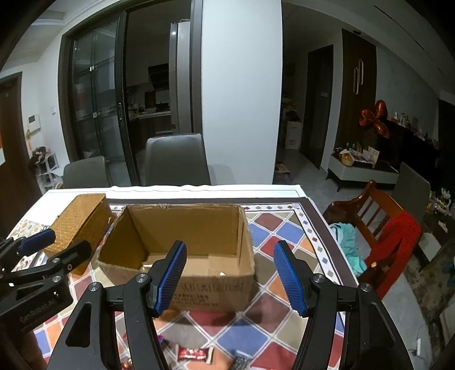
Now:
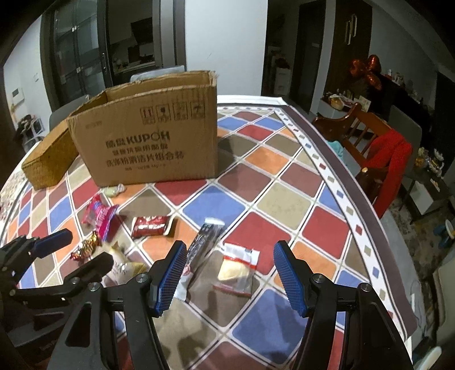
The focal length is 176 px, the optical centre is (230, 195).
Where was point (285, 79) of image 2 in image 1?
[296, 133]
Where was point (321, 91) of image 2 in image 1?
[332, 146]
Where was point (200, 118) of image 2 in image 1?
[237, 291]
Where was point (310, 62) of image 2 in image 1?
[320, 115]
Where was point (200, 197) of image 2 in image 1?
[231, 329]
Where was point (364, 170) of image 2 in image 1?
[374, 264]
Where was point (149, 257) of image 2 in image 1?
out of view
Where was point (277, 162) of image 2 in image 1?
hidden
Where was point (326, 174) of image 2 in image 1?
hidden
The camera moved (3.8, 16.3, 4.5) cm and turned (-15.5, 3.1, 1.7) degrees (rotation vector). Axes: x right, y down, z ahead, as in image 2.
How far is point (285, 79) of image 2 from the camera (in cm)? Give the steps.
In image 1: (296, 133)
Lens distortion: too large to triangulate
Depth: about 274.9 cm
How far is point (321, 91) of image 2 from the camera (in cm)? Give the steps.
In image 1: (332, 146)
Lens distortion: too large to triangulate
Depth: about 189.4 cm
